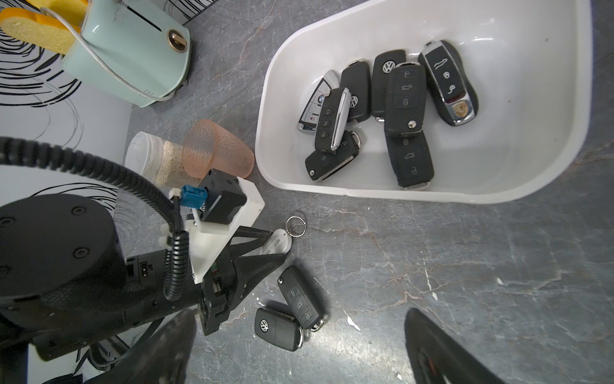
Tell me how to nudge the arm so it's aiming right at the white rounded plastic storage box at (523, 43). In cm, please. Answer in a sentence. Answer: To line the gripper up with the white rounded plastic storage box, it should move 17.5cm to the right and 11.0cm up.
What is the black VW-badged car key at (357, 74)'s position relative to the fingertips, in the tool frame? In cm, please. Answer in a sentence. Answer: Seen from the gripper's frame, the fingertips reach the black VW-badged car key at (357, 74) by moving 6.1cm to the right, 9.0cm up and 20.8cm forward.
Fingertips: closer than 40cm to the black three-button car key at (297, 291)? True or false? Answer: True
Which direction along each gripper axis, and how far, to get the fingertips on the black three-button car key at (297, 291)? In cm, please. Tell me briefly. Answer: Shift 0.5cm to the left, 11.8cm down and 11.0cm forward.
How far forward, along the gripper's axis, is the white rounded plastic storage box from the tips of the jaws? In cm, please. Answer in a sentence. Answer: For the fingertips to be even with the white rounded plastic storage box, the arm must advance 13.9cm.
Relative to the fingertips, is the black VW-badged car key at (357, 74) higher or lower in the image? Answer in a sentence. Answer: In the image, the black VW-badged car key at (357, 74) appears higher than the fingertips.
